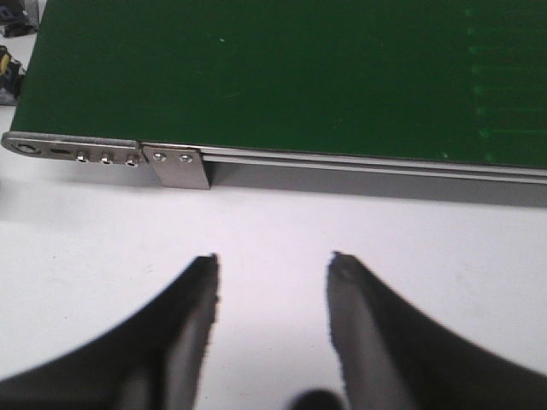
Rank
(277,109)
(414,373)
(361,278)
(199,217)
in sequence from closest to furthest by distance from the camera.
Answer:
(414,373), (361,278), (277,109), (199,217)

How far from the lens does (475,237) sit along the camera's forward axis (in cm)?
30.2

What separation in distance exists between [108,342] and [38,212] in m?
0.261

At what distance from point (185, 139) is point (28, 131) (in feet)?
0.291

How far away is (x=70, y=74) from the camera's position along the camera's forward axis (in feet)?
0.837

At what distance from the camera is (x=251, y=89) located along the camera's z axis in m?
0.256

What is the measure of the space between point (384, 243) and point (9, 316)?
0.256 m

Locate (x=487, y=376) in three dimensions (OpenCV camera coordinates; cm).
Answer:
(3.3, 2.9, 6.4)

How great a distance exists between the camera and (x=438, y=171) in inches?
9.98

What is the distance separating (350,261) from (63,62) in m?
0.229

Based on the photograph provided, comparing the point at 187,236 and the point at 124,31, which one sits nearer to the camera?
the point at 124,31

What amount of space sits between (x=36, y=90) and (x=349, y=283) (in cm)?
23.2

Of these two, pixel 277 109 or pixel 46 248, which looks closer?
pixel 277 109

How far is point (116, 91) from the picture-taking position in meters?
0.252

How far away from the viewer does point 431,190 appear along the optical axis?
12.31 inches

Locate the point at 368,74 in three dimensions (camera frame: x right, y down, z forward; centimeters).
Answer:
(5.9, -6.9, 26.2)

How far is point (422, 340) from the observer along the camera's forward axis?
0.247 ft

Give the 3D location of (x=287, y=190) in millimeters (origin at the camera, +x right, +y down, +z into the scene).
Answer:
(10, 3, 310)

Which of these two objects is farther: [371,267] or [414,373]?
[371,267]

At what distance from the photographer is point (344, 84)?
26.0cm

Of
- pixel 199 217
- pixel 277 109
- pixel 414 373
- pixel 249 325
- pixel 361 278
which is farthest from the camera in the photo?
pixel 199 217

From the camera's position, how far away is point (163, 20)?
27.0cm

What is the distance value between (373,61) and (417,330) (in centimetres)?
21.7
